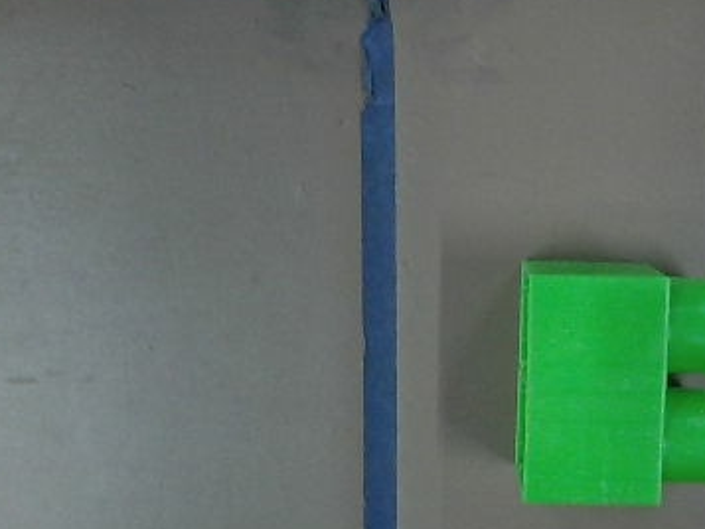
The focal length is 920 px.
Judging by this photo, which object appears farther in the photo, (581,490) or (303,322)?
(303,322)

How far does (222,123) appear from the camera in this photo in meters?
0.277

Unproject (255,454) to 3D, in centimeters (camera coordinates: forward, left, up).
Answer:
(28.8, 2.9, -5.9)

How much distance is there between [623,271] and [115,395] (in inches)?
6.21

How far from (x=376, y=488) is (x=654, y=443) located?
0.089 meters

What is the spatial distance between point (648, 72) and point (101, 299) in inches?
6.95

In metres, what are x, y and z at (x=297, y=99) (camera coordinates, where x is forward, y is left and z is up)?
(0.273, 0.016, 0.048)

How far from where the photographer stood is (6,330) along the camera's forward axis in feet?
0.964

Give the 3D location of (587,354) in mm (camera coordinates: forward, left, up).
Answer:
(238, -62, -24)

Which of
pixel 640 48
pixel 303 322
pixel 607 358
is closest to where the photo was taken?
pixel 607 358

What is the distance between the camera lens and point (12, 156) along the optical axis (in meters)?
0.287

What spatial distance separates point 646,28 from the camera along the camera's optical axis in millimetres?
257

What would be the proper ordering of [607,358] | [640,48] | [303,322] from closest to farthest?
[607,358] → [640,48] → [303,322]

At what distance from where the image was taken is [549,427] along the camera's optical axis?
24.1 centimetres

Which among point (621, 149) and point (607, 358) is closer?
point (607, 358)

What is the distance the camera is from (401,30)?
0.874ft

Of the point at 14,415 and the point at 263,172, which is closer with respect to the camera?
the point at 263,172

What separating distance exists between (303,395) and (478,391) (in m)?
0.054

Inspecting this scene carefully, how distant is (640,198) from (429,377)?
83 mm

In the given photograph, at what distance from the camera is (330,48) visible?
270 mm

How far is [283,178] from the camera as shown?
0.276m

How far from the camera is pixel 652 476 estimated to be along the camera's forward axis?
240 millimetres

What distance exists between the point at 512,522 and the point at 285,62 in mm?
155
